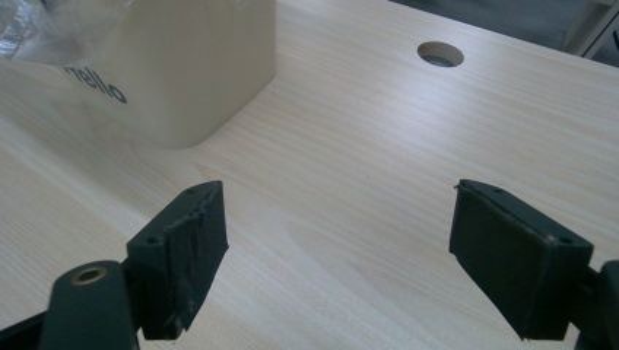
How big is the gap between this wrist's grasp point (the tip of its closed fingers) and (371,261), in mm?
105

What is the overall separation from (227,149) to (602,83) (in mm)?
377

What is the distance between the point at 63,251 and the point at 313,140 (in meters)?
0.19

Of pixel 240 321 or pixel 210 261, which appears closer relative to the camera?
pixel 210 261

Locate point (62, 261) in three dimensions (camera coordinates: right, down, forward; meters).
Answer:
(-0.152, 0.054, 0.194)

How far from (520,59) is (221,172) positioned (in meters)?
0.34

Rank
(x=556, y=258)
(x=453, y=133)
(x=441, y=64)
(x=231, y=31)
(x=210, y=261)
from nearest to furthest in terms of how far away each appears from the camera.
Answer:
1. (x=556, y=258)
2. (x=210, y=261)
3. (x=231, y=31)
4. (x=453, y=133)
5. (x=441, y=64)

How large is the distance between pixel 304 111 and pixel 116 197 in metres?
0.16

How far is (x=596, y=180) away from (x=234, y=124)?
0.957ft

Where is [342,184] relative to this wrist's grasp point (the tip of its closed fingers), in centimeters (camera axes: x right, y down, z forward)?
(1.6, 0.1, 12.2)

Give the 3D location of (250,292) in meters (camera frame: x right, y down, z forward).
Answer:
(-0.035, 0.069, 0.187)

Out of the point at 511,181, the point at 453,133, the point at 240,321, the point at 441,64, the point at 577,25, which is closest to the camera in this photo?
the point at 240,321

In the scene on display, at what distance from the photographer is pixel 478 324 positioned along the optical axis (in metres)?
0.18

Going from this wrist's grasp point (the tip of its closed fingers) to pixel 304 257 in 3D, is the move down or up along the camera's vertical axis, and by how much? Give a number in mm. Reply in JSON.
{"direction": "down", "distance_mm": 46}

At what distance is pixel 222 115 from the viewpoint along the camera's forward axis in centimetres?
26.1

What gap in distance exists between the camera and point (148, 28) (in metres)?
0.17

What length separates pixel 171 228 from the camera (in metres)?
0.07

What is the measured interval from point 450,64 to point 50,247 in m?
0.39

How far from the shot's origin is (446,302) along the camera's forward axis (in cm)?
18.7

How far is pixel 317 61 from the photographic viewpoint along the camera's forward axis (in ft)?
1.07

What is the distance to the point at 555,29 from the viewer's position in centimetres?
167.1

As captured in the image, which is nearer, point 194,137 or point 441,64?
point 194,137

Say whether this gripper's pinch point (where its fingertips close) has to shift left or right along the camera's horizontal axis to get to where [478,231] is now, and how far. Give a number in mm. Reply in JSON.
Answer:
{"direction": "right", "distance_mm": 36}

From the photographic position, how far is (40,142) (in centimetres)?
25.2

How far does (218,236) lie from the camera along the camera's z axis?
90 millimetres

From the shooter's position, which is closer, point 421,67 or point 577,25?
point 421,67

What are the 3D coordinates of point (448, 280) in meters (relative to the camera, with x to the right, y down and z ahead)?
(0.086, 0.065, 0.195)
